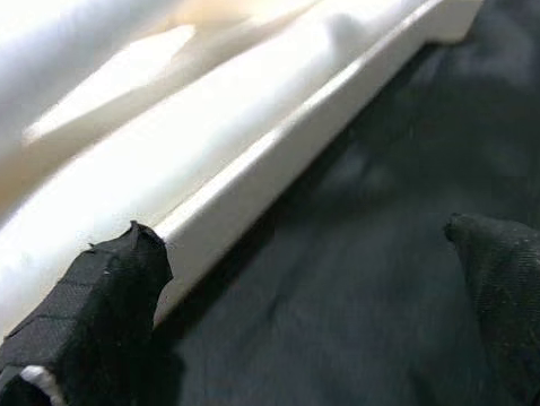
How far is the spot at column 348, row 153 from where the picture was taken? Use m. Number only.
0.227
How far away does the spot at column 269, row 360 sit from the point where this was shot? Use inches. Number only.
5.7
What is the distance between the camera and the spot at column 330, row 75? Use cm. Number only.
19.1
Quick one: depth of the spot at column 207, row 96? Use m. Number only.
0.149
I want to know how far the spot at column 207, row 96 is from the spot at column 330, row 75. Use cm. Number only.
6.5
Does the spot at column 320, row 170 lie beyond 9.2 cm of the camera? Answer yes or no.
Yes.
